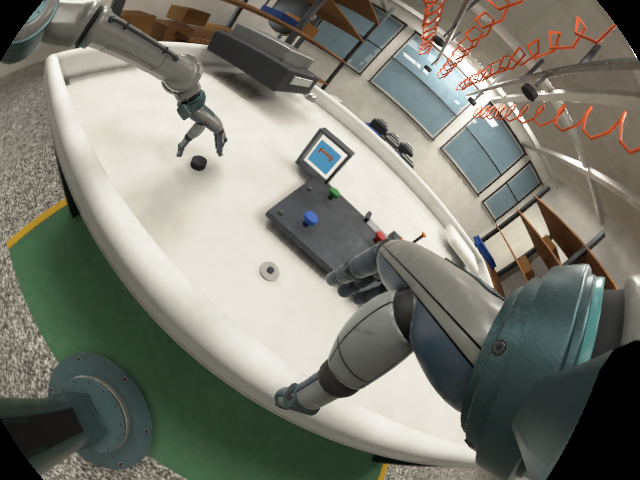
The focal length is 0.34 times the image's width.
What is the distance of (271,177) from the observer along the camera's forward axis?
0.66m

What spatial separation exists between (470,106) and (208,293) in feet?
27.09

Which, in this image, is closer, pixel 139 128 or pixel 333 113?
pixel 139 128

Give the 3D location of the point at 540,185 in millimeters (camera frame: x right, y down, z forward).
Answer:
(8187, -2024, 5078)

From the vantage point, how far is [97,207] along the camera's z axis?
190mm

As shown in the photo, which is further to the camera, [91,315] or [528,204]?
[528,204]

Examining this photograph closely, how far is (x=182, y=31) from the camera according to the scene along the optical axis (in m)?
1.25

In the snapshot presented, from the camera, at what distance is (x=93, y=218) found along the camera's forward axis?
7.59 inches

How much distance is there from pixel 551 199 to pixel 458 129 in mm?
4094

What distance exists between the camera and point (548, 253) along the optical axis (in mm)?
2564

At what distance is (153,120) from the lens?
477 millimetres

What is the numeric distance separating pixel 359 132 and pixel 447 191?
6.96m

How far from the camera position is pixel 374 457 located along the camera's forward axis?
92.3 cm

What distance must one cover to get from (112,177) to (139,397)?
0.88 m

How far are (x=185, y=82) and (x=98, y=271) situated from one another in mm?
1073

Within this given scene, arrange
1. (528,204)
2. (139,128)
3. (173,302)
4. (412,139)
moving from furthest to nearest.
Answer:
(412,139) → (528,204) → (139,128) → (173,302)

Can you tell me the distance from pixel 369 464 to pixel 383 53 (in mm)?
8941

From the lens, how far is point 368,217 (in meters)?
0.75

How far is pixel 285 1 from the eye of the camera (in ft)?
7.84

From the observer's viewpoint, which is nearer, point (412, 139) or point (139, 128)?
point (139, 128)

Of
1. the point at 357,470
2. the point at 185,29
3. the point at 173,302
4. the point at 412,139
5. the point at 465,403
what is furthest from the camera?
the point at 412,139

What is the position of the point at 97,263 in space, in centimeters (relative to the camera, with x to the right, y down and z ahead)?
(-114.7, 12.1, 71.9)

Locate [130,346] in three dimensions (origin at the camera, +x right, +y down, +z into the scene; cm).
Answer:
(-86.6, 48.7, 65.9)
